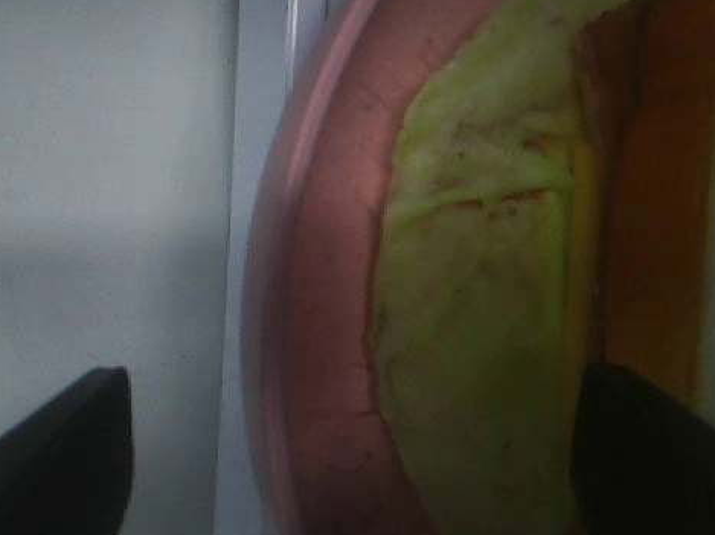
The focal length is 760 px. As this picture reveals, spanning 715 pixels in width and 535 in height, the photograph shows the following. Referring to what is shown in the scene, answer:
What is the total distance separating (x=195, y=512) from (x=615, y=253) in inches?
5.11

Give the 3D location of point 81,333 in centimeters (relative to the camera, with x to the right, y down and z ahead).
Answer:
(-6.8, 1.6, 19.0)

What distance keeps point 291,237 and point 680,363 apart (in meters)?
0.080

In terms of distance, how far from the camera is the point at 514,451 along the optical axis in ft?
0.547

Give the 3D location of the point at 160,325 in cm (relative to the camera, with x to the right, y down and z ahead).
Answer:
(-5.1, 1.5, 19.9)

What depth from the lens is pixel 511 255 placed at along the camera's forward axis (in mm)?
163

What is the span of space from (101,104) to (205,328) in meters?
0.064

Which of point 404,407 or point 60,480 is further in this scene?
point 404,407

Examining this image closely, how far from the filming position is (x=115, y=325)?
194 mm

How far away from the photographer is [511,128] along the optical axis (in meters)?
0.162

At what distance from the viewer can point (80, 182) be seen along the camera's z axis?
0.184 meters

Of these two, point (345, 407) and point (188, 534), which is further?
point (188, 534)

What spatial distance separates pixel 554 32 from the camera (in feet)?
0.542

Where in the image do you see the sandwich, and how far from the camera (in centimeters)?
(508, 255), 16.3 centimeters

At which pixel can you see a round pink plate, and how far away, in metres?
[327, 392], 0.154 metres

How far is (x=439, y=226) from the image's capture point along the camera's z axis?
0.160 meters

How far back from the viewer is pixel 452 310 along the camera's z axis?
16.2cm

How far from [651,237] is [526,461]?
0.178 ft
